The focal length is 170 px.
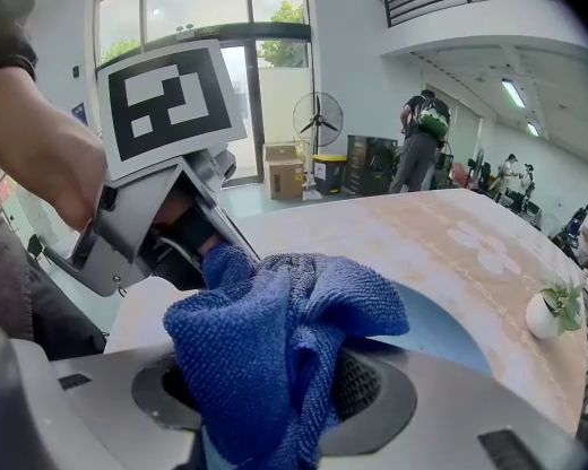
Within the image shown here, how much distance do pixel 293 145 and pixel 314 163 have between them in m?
0.461

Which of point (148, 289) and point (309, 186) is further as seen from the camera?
point (309, 186)

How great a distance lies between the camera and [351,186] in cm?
267.8

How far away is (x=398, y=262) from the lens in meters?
0.224

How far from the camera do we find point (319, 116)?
7.299 feet

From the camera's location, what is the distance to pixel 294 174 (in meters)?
2.309

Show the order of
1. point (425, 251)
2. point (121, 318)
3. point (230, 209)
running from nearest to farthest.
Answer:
1. point (121, 318)
2. point (425, 251)
3. point (230, 209)

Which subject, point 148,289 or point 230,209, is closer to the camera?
point 148,289

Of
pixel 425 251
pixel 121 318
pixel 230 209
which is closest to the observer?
pixel 121 318

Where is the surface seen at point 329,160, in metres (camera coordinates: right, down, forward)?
(0.488, -0.997, 2.237)

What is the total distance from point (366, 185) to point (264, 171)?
163.5 centimetres

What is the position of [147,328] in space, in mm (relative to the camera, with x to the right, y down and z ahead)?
(-157, 100, 130)

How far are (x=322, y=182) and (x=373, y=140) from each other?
939 millimetres

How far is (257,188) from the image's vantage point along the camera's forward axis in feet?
9.443

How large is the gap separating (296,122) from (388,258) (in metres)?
2.714

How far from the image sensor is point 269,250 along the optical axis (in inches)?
9.83

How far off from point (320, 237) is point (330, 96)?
2.804 m

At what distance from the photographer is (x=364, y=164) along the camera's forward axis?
233.1 centimetres

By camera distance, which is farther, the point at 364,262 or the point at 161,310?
the point at 364,262

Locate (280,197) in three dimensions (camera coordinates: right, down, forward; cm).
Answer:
(-18.4, -55.3, 246.8)

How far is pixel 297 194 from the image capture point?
2.478 m

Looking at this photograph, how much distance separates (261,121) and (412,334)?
3.194m

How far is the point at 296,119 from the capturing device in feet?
7.609
